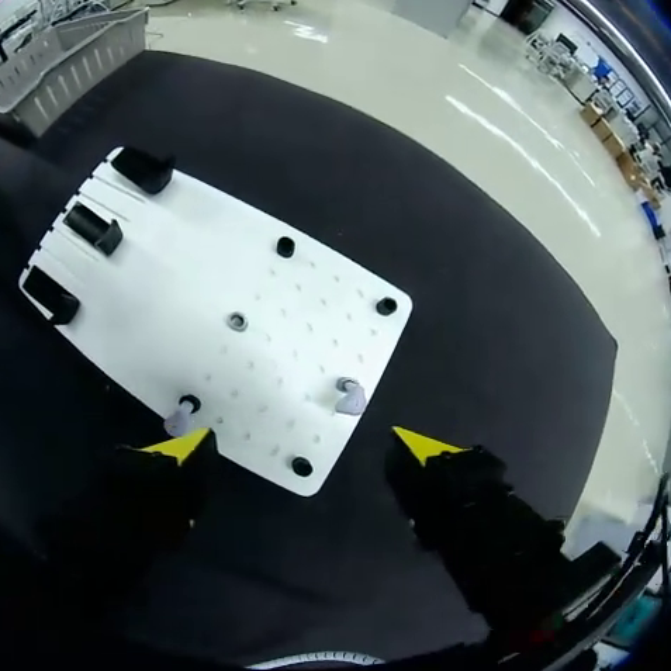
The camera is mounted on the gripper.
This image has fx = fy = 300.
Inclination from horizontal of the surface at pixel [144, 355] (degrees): 0
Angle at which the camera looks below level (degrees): 74
